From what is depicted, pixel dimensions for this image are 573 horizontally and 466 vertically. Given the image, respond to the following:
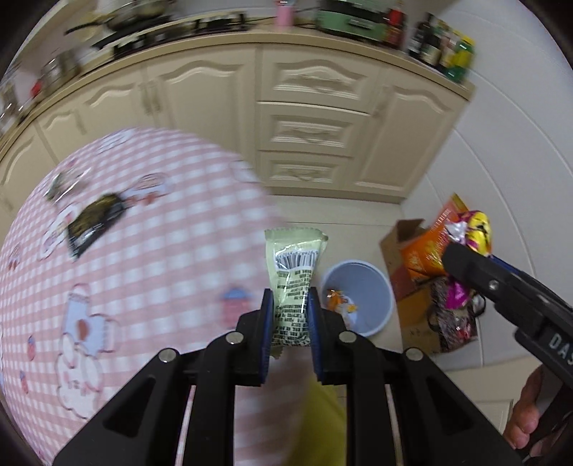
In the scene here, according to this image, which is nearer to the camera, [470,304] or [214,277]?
[214,277]

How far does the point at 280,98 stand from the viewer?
64.0cm

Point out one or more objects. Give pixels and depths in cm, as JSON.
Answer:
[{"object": "pale green snack wrapper", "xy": [295, 266], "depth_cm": 12.4}, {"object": "light blue trash bin", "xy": [357, 296], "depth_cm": 82.8}, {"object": "pink checked cloth", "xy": [142, 268], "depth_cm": 15.7}]

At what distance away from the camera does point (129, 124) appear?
631mm

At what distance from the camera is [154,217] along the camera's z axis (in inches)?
7.16

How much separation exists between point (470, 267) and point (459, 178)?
36.30 inches

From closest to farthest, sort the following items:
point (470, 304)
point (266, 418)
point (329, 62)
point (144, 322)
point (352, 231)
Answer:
point (266, 418), point (144, 322), point (329, 62), point (470, 304), point (352, 231)

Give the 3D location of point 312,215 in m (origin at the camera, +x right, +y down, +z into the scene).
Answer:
(0.117, -0.120, 1.082)

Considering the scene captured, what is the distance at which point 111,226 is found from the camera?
17.3 centimetres

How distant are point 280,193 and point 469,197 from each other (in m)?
0.885

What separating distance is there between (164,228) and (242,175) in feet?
0.304

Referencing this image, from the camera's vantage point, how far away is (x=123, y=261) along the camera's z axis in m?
0.157

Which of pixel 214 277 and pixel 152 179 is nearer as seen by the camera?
pixel 214 277

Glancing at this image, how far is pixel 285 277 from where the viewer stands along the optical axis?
122 millimetres

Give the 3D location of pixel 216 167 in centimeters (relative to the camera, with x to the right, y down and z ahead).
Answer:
(-7.7, -7.8, 21.8)

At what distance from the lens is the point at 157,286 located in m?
0.151

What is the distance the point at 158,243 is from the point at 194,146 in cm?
13.6

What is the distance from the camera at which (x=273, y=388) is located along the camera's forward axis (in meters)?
0.124
